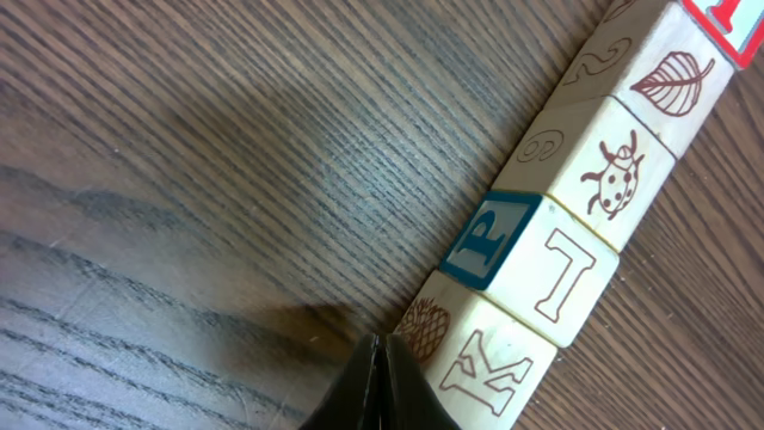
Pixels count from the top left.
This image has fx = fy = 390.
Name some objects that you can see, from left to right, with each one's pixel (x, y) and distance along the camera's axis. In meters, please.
1. wooden alphabet block: [482, 364]; 0.093 m
2. wooden alphabet block: [527, 255]; 0.094 m
3. wooden alphabet block: [592, 157]; 0.097 m
4. wooden alphabet block: [651, 56]; 0.098 m

